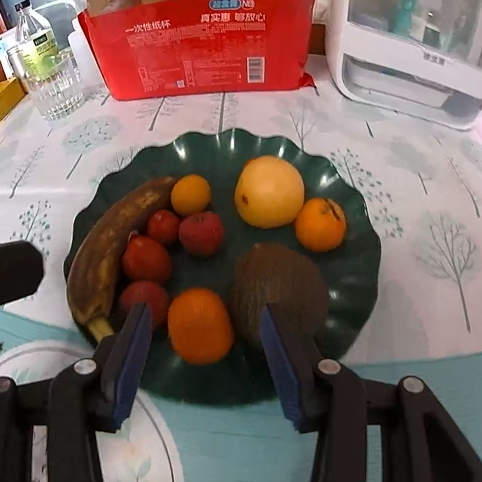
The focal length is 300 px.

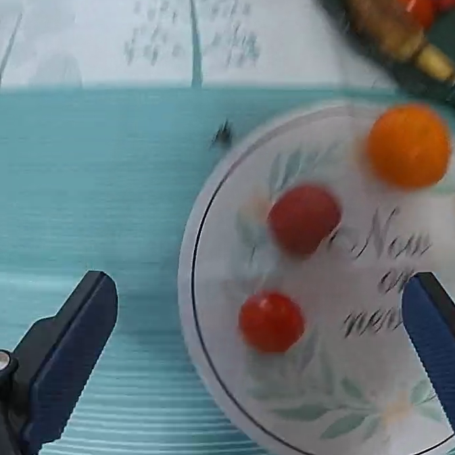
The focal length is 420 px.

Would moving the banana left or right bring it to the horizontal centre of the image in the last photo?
Left
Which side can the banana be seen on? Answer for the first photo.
Left
